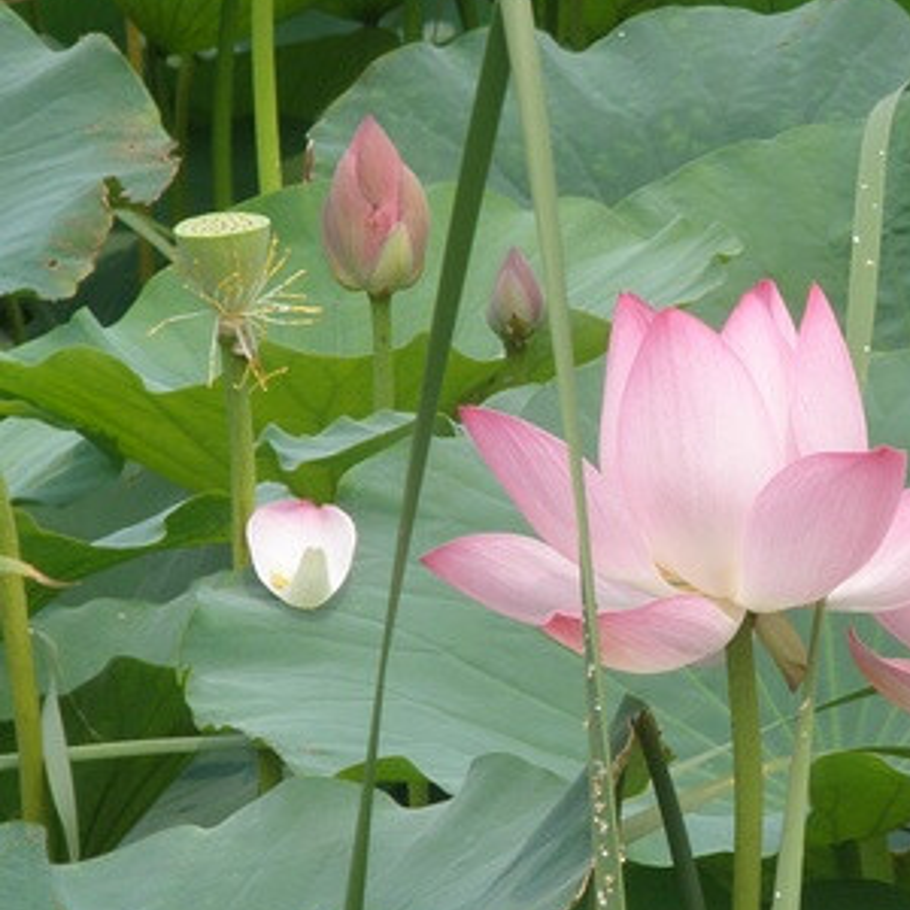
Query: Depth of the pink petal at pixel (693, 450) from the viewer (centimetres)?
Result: About 170.9 cm
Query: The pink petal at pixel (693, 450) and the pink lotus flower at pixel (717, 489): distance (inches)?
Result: About 0.7 in
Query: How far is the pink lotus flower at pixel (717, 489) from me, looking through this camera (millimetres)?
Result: About 1707 mm
